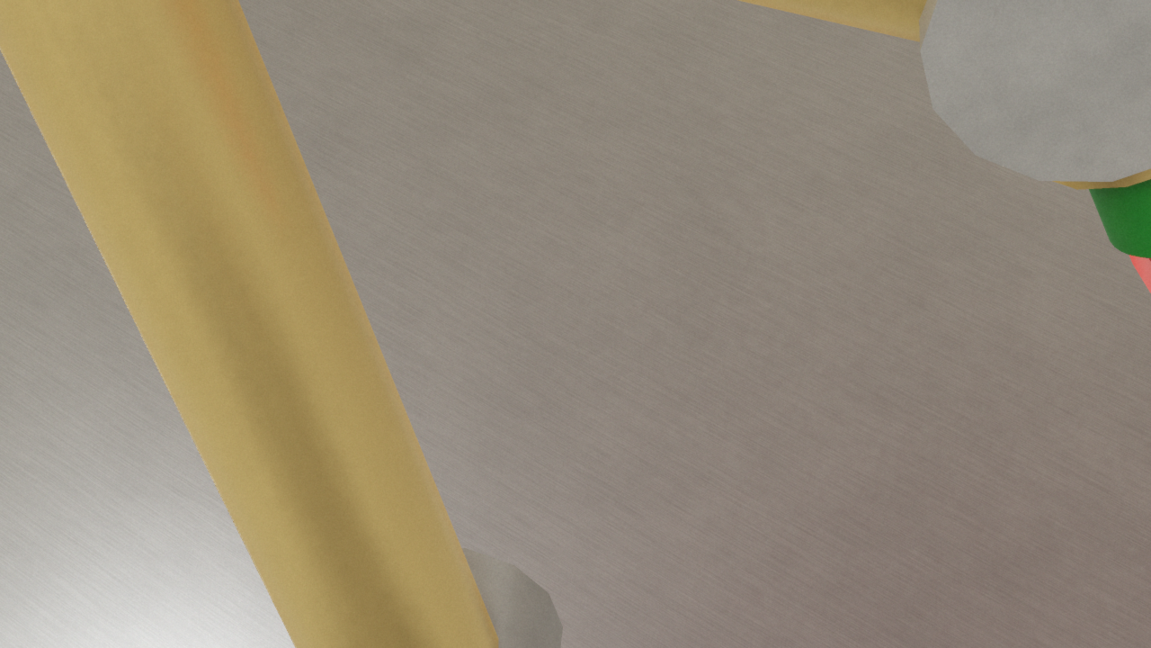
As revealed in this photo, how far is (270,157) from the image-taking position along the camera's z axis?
33.39 inches

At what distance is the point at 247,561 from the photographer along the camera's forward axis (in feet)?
4.213

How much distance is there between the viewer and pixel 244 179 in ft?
2.752

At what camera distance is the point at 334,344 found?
0.898 metres

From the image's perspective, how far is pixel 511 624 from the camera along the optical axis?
1.066 meters

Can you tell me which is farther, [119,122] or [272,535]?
[272,535]

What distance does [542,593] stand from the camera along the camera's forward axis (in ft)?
3.597

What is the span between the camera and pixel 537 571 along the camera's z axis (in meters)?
1.271

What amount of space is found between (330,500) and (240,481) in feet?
0.118

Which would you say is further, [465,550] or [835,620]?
[835,620]

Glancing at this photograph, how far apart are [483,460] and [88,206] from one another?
1.701ft

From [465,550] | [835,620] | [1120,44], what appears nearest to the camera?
[1120,44]

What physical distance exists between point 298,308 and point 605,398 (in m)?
0.507

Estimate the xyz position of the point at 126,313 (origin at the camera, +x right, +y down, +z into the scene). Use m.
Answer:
(-0.273, -0.006, 1.439)

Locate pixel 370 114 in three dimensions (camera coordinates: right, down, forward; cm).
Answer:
(-13.6, -13.9, 157.8)

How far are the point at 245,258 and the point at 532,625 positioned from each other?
0.294m

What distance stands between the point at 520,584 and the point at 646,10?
0.667 meters

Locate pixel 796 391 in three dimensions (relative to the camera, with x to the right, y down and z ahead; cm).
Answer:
(12.7, 3.9, 136.6)

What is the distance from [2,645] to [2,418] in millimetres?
174

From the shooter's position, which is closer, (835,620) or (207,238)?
(207,238)

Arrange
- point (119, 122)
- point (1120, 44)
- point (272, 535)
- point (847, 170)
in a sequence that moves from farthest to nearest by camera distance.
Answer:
point (847, 170) → point (272, 535) → point (119, 122) → point (1120, 44)

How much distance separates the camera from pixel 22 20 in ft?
2.569

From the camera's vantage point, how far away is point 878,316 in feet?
4.631
